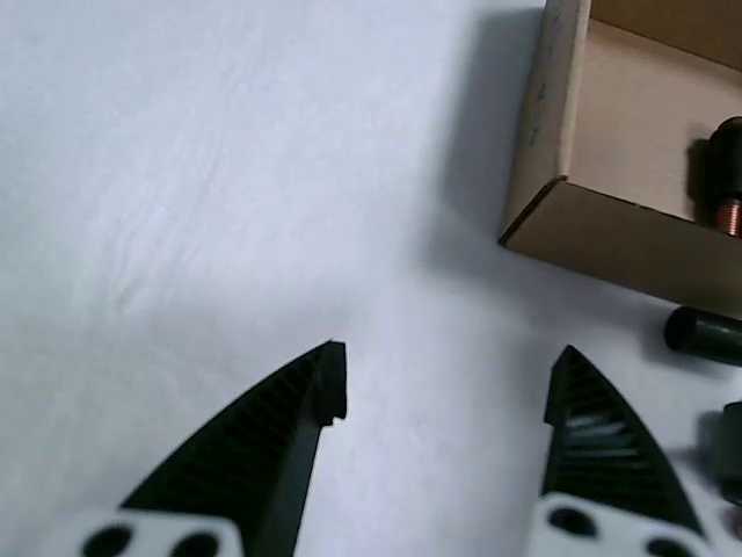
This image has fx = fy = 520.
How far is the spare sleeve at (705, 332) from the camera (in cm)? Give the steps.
Real span ≈ 1.7 cm
Edge pixels: (700, 357), (710, 314)
Span in pixels = √((710 - 700)² + (357 - 314)²) = 44 px
Distance from the camera = focal length × real span / span in pixels = 520 × 1.7 / 44 = 20.1 cm
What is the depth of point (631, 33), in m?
0.296
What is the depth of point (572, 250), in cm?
21.1
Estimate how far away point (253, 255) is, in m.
0.205
